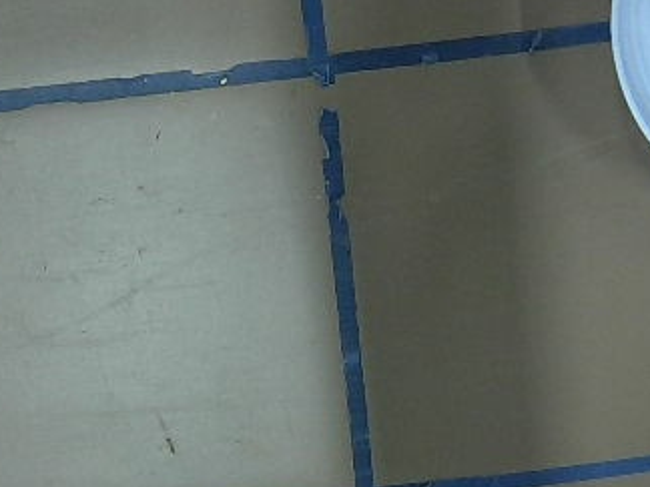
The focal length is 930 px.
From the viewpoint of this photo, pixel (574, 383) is 505 mm away.
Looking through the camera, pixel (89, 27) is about 437 mm away.
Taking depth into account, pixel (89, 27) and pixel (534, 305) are 265 mm apart.
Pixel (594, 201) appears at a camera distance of 477 mm.
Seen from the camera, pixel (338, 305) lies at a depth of 485 mm.
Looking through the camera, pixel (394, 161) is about 465 mm away.
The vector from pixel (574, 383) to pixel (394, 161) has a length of 158 mm.
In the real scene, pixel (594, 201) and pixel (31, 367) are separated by 304 mm, point to point.
